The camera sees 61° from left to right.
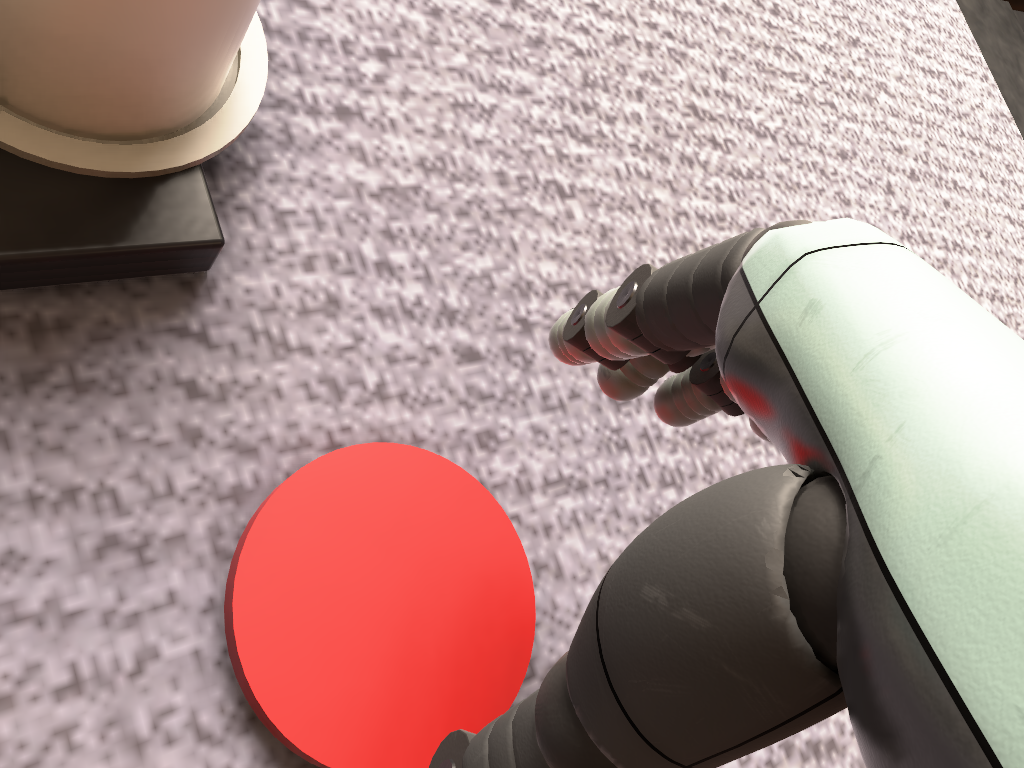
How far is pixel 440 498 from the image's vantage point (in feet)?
0.84

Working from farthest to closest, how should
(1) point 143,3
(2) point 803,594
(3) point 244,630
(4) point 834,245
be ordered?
(3) point 244,630 > (1) point 143,3 > (4) point 834,245 > (2) point 803,594

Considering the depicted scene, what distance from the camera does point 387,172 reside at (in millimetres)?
297

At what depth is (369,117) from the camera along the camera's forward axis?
0.30 m

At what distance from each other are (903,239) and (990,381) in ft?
1.37

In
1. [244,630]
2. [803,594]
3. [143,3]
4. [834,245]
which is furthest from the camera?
[244,630]

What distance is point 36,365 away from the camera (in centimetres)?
21.8

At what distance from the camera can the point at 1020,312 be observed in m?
0.51

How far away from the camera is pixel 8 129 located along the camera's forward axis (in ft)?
0.70

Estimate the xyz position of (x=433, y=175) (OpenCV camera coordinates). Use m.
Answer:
(-0.028, -0.074, 0.308)

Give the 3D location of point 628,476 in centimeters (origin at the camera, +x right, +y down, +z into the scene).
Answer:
(4.1, 3.3, 31.0)

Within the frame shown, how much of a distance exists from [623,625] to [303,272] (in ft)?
0.62

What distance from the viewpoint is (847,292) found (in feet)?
0.37

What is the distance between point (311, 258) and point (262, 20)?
0.09 meters

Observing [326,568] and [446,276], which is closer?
[326,568]

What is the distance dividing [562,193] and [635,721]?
25.9 centimetres

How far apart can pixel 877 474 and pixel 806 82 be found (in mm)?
435

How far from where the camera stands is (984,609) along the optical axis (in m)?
0.07

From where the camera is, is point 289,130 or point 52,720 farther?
point 289,130

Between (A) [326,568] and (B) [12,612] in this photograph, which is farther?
(A) [326,568]

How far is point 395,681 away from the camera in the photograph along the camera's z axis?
0.760 ft

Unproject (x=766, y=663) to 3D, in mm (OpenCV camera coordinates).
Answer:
(28, 30, 95)

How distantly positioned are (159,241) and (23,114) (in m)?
0.04
